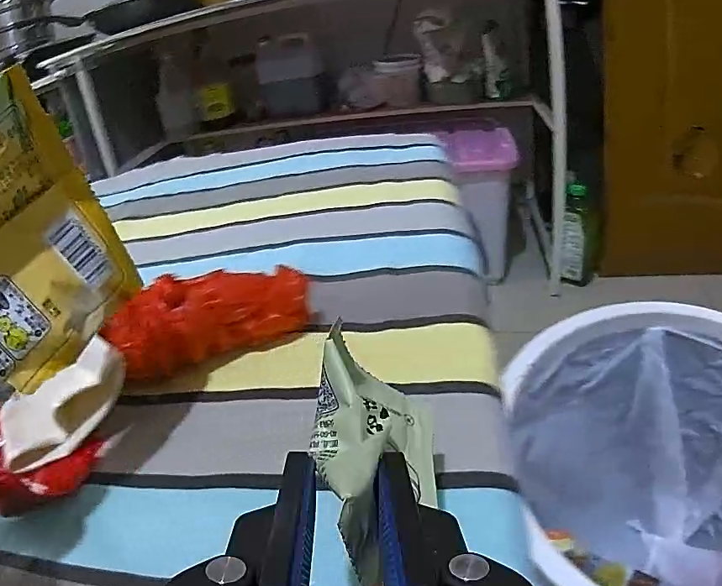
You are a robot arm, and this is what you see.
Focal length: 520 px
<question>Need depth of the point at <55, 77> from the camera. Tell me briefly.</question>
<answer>The camera is 94.3 cm from the point at <55, 77>.</answer>
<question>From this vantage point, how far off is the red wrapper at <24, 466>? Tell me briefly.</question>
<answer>I'd estimate 19.6 cm.</answer>
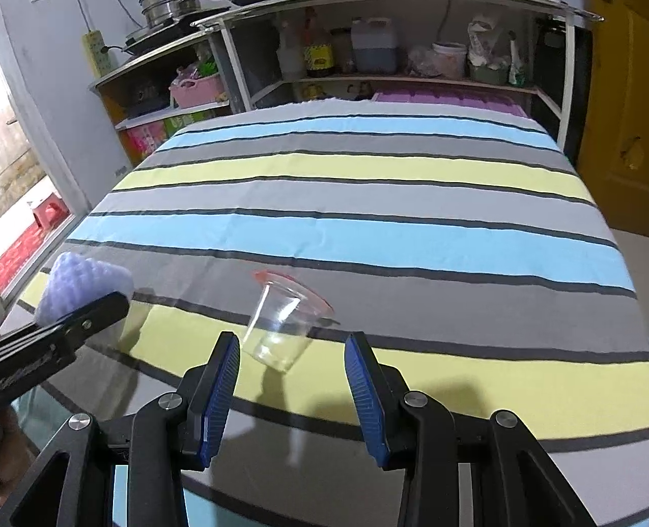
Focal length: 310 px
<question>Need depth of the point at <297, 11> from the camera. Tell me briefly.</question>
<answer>The camera is 86.0 cm from the point at <297, 11>.</answer>
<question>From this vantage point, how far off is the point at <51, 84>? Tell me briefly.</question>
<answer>I'd estimate 71.2 cm.</answer>
